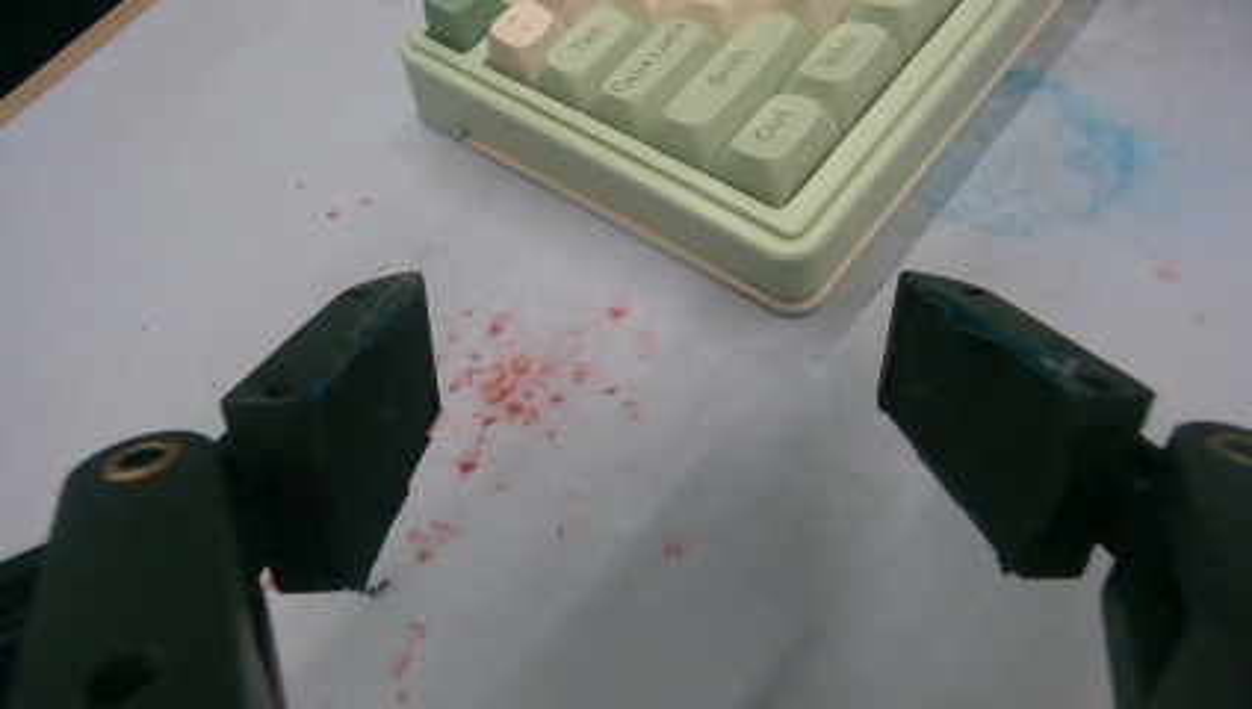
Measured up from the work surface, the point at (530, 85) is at 1.0 inches.
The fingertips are 1.4 inches off the work surface.
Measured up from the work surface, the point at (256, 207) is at 0.0 inches.
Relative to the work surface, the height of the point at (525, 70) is 1.2 inches.
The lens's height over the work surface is 5.0 inches.
